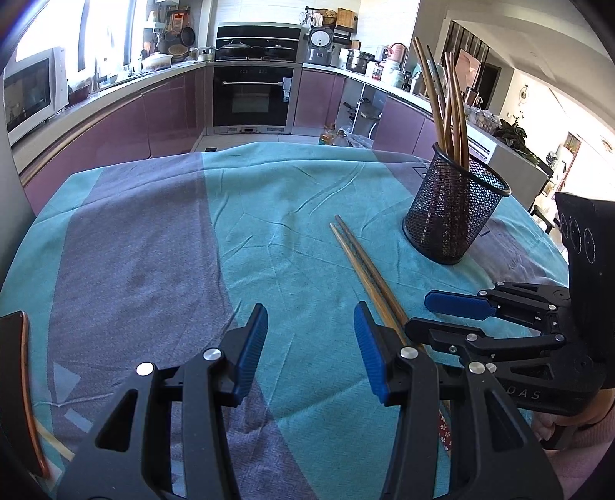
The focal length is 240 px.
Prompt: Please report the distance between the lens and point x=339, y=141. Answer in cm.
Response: 167.4 cm.

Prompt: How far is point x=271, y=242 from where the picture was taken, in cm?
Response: 18.8 cm.

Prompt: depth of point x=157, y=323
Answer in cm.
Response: 12.3 cm.

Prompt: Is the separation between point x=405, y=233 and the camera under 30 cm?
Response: Yes.

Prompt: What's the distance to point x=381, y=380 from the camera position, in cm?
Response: 6.7 cm.

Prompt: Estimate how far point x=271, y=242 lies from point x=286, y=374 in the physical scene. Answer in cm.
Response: 10.3 cm.

